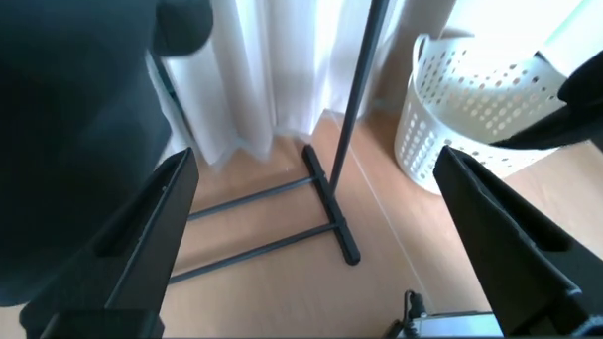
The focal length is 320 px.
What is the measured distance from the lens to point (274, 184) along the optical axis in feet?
3.50

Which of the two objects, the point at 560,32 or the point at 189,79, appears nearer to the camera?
the point at 189,79

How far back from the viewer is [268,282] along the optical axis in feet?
3.02

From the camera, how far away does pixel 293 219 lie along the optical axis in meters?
1.01

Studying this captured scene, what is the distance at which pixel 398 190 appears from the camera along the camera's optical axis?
1.07m

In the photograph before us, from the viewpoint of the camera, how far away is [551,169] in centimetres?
113.9

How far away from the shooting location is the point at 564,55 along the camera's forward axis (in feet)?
3.96

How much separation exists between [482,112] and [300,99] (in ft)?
2.08

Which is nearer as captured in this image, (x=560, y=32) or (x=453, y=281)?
(x=453, y=281)

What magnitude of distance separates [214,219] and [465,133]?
36.29 inches

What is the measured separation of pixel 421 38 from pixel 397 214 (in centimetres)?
52.1

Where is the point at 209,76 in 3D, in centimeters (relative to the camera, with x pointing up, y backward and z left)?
(23.4, -81.2, 23.2)

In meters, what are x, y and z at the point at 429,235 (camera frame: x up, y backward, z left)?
(-0.204, -1.006, -0.395)

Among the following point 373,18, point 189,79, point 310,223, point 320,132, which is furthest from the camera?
point 320,132

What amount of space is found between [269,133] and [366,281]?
54.3 centimetres

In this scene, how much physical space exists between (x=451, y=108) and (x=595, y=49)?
1.640 ft

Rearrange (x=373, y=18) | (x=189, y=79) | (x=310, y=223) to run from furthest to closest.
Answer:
(x=310, y=223), (x=189, y=79), (x=373, y=18)

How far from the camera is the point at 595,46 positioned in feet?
3.64

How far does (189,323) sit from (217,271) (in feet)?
0.50

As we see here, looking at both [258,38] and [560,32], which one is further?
[560,32]

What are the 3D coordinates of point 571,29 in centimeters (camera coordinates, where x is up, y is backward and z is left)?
(49.8, -116.6, -95.8)

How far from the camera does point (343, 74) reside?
1.03m

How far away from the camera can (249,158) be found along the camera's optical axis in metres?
1.11
